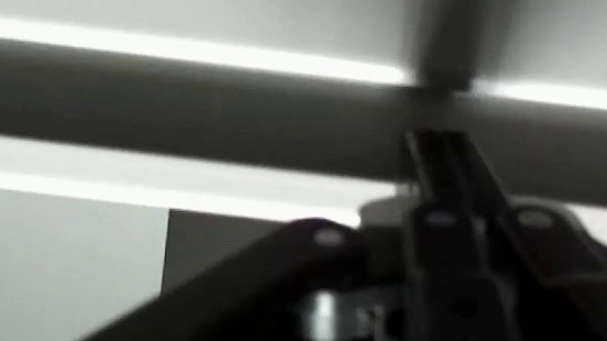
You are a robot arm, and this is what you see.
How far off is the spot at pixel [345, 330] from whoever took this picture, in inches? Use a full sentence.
From the lens, the spot at pixel [345, 330] is about 4.9 inches away.

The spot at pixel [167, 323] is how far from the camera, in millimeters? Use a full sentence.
The range from the camera to the spot at pixel [167, 323] is 101 millimeters.

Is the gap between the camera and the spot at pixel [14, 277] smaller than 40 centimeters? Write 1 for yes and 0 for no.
0

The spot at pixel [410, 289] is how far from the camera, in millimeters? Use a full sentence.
The spot at pixel [410, 289] lies at roughly 104 millimeters from the camera.

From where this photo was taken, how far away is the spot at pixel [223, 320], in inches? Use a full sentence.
The z-distance from the camera to the spot at pixel [223, 320] is 4.0 inches.

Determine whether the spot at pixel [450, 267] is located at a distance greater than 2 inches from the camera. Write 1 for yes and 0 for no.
1

